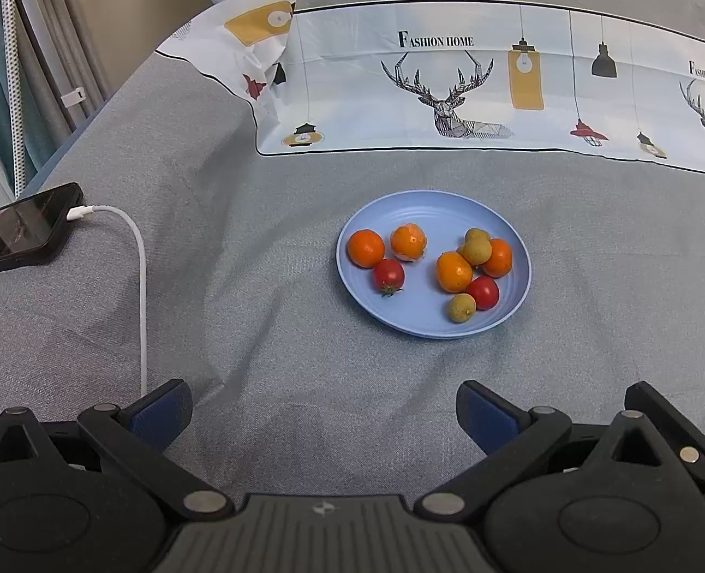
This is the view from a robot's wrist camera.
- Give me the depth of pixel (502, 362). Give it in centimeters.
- around 34 centimeters
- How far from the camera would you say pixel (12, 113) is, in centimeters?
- around 46 centimeters
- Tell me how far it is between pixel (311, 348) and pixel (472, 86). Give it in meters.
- around 0.53 meters
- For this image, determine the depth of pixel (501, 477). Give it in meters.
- around 0.07 meters
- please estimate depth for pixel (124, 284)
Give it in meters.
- around 0.26 meters
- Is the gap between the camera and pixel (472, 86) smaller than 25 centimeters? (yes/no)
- no
